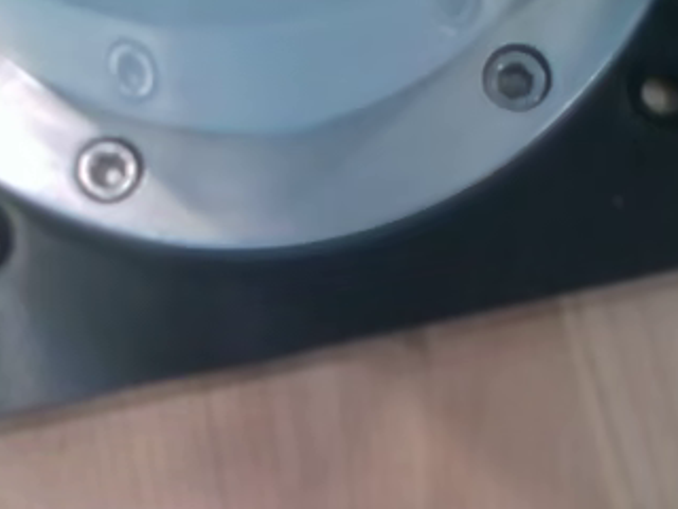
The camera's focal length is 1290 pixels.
Prompt: At what distance from the camera does the black square base plate seen at (x=346, y=293) appear, in cm? Format: JSON
Response: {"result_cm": 16.2}

Prompt: The round brushed-metal flange seen at (x=284, y=166) — depth, in cm? Format: JSON
Response: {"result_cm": 15.3}

Prompt: Length of the straight line joining the black square base plate seen at (x=346, y=293) and the spot at pixel (x=81, y=141), in cm? Format: JSON
Response: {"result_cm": 3.8}

Prompt: Can you tell me whether the spot at pixel (x=583, y=355) or the spot at pixel (x=242, y=98) is closer to the camera? Format: JSON
Response: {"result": "spot at pixel (x=242, y=98)"}

Prompt: Depth reading at the spot at pixel (x=441, y=244), in cm? Format: JSON
Response: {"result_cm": 16.1}

Prompt: What's the 3D distance the round brushed-metal flange seen at (x=284, y=166) to the spot at pixel (x=441, y=244), in cm? Format: JSON
Response: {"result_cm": 2.3}

Prompt: How far away does the spot at pixel (x=437, y=219) sit from the point where this was shot, in cm? Format: JSON
Response: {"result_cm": 16.2}

